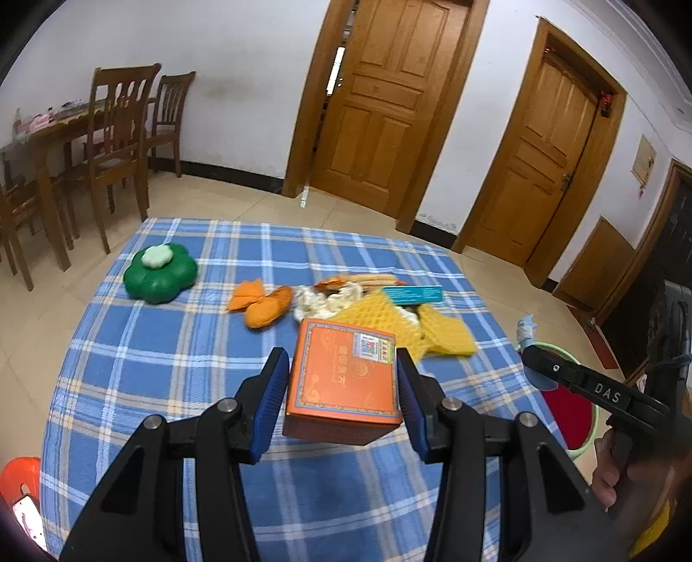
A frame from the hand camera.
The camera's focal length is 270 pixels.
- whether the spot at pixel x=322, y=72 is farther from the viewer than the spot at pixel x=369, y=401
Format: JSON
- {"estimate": true}
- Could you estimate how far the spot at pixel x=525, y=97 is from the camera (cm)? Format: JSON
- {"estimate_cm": 110.0}
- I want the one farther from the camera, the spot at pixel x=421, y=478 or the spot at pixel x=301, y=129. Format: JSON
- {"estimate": "spot at pixel x=301, y=129"}
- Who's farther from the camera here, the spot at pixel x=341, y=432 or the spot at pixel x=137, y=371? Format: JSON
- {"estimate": "spot at pixel x=137, y=371"}
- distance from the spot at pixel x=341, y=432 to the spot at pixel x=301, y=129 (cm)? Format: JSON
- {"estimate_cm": 188.3}
